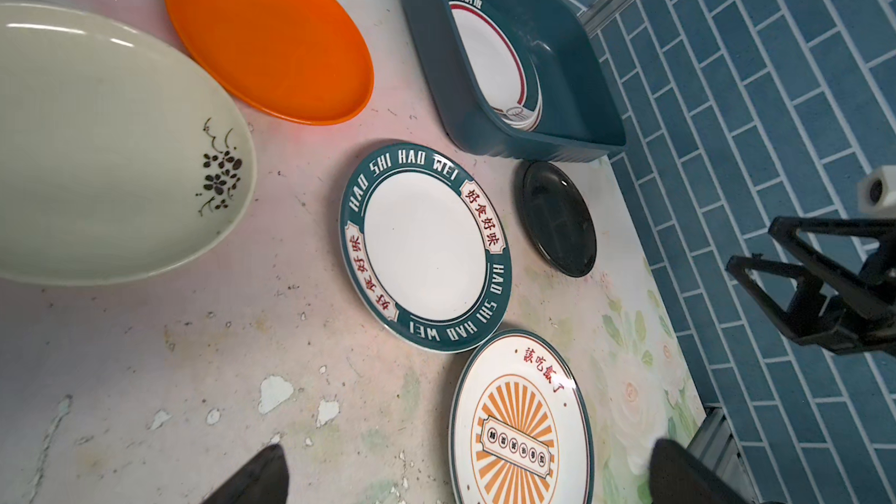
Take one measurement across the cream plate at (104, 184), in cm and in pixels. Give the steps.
True span ≈ 14.9 cm
Edge pixels: (104, 17), (104, 283)
Apparent span = 283 - 17 = 266 px
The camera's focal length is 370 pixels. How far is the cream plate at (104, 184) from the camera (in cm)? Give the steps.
Distance = focal length × true span / apparent span = 370 × 14.9 / 266 = 20.7 cm
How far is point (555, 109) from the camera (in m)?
0.596
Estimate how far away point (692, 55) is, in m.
0.655
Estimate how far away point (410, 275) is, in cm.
31.8
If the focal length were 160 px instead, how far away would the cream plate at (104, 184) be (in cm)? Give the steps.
Distance = focal length × true span / apparent span = 160 × 14.9 / 266 = 9.0 cm
